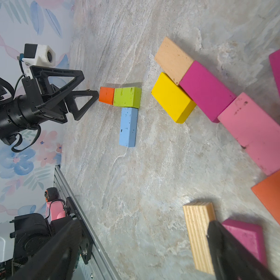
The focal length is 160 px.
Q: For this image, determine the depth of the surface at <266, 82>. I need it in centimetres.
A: 13.0 cm
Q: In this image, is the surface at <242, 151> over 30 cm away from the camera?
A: no
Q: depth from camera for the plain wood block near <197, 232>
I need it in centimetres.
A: 16.2 cm
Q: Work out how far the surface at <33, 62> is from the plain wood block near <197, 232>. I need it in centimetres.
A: 38.2 cm
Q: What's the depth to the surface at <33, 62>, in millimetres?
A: 311 mm
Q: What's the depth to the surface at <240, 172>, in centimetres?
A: 14.5 cm
